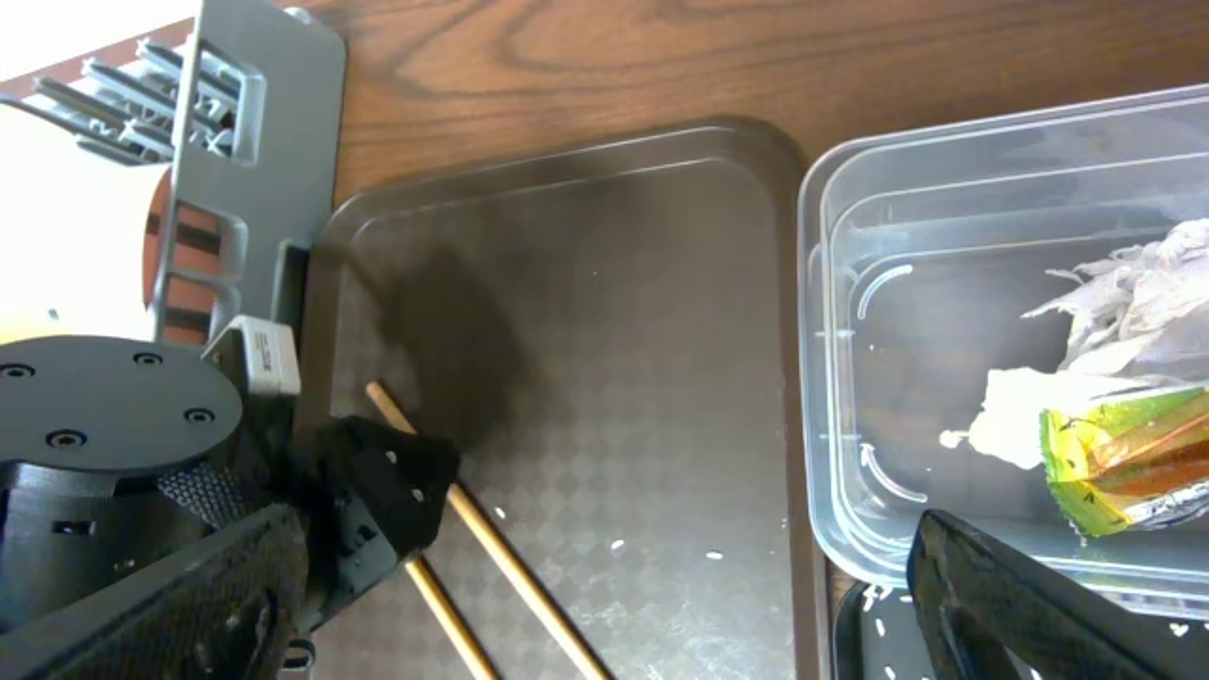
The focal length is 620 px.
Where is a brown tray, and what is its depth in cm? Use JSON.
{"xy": [556, 289], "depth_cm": 33.4}
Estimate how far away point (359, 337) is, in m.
0.380
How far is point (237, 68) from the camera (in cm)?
35.8
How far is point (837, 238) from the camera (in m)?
0.196
